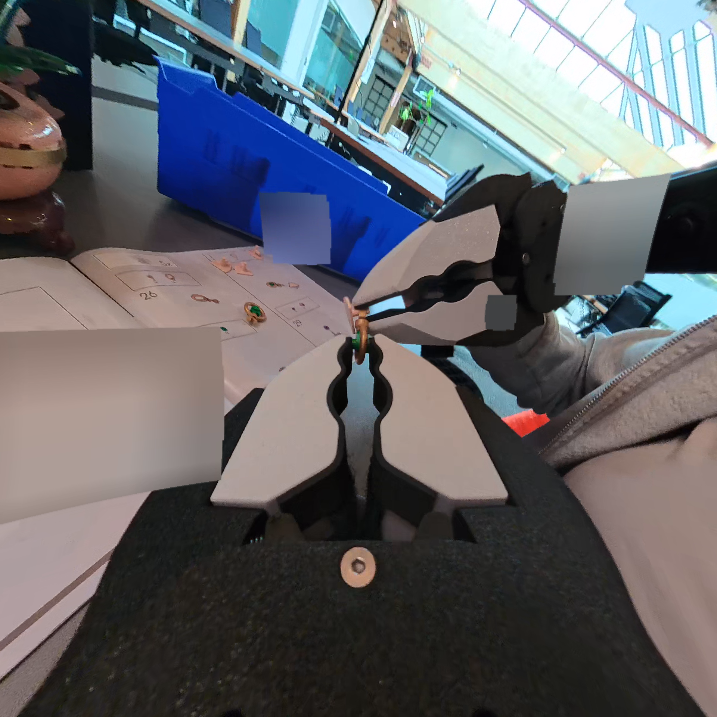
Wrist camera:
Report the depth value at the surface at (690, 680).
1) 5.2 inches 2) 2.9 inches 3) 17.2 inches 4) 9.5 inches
1)
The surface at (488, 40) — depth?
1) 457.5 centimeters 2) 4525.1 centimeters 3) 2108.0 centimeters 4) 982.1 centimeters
1)
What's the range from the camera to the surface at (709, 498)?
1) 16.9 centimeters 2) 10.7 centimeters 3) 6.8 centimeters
1)
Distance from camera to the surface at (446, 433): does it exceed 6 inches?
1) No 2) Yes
1)
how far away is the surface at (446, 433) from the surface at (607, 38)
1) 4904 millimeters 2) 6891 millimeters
2)
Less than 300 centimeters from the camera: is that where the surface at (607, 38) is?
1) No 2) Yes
1)
